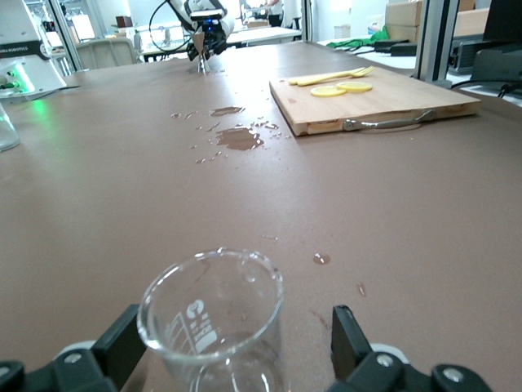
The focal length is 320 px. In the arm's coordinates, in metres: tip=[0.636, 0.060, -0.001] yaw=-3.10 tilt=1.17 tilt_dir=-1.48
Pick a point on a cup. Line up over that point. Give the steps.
Cup: pixel (214, 318)
Going straight down, the gripper lands at: (242, 312)
Error right in the picture ≈ -0.013 m
Error up in the picture ≈ -0.004 m
Picture right, in the arm's axes = (cos(yaw), sin(yaw)) = (cos(-3.10), sin(-3.10)) = (-0.999, -0.042)
Picture up, in the arm's axes = (-sin(yaw), cos(yaw)) = (0.042, -0.999)
Move = error right × picture right + error up × picture up = -0.013 × (-0.999, -0.042) + (-0.004) × (0.042, -0.999) = (0.013, 0.005) m
New position = tip + move = (0.636, 0.060) + (0.013, 0.005) = (0.649, 0.065) m
Length of the move = √(0.013² + 0.005²) = 0.014 m
Lined up before moving (within 0.02 m)? 0.014 < 0.02, so yes
